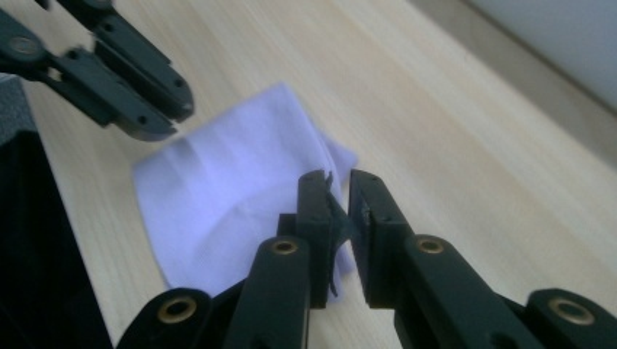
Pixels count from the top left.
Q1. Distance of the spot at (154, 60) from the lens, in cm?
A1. 11.3

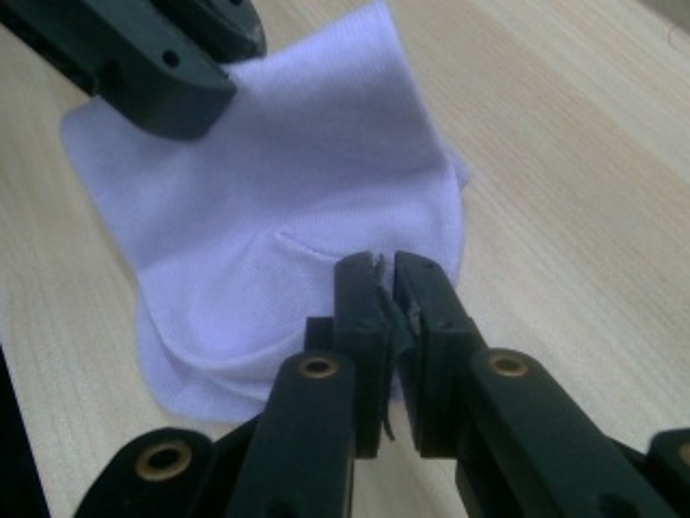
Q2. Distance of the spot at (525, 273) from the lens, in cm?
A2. 12.8

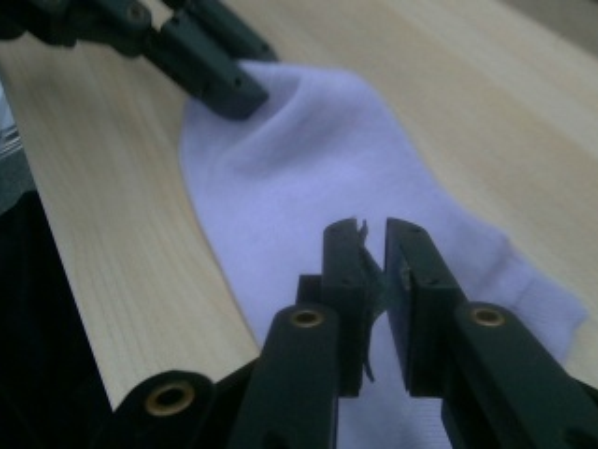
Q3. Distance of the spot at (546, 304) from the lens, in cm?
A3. 12.5

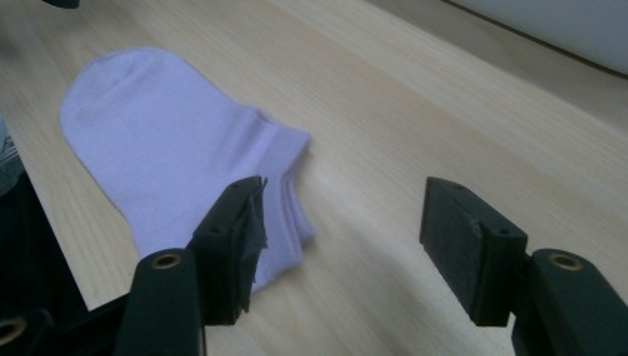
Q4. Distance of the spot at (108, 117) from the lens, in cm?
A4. 19.3

